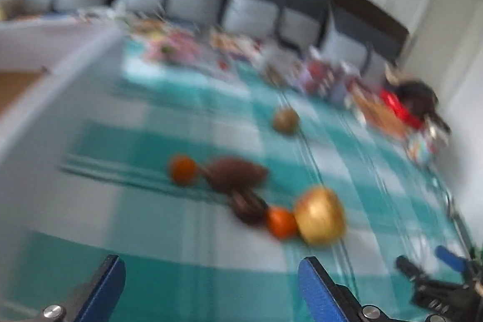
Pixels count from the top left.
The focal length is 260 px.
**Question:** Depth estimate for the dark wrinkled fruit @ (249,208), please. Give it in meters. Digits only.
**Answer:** 0.258

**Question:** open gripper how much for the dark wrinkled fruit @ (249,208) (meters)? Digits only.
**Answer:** 0.046

